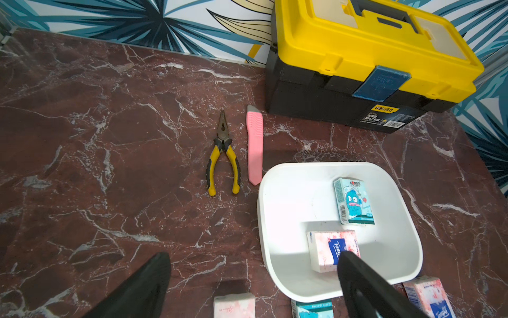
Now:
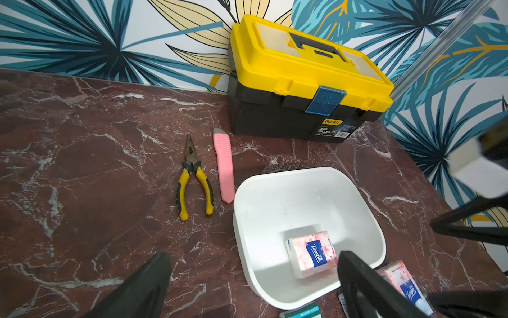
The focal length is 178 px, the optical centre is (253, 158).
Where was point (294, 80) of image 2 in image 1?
[345, 58]
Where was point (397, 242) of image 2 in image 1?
[438, 256]
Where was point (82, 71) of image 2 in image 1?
[130, 38]
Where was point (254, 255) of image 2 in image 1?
[272, 240]
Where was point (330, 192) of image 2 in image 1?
[366, 189]
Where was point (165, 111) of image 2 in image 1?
[202, 84]
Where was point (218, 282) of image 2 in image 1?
[237, 257]
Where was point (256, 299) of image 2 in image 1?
[271, 279]
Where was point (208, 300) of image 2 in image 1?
[227, 271]
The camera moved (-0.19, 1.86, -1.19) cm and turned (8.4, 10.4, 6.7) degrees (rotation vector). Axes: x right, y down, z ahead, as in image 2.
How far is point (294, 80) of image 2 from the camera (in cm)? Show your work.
Match in image 1: (345, 58)
Lens distortion: small, but non-square pixels can throw off triangulation
Depth by eye ~ 30.9 cm
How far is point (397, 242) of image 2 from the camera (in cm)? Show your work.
Match in image 1: (438, 256)
Lens distortion: small, but non-square pixels can throw off triangulation
Depth by eye ~ 38.6 cm
